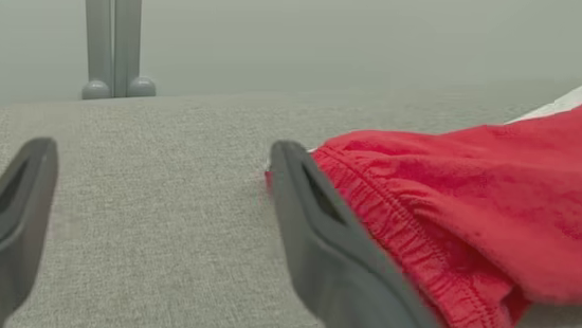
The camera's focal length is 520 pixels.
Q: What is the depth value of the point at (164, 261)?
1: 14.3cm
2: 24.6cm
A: 2
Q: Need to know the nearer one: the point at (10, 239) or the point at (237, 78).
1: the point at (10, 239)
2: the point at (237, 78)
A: 1
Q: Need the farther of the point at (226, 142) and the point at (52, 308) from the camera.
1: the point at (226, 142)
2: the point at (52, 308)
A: 1
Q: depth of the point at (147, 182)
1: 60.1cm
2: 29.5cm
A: 2
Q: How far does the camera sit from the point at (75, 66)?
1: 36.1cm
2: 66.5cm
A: 2
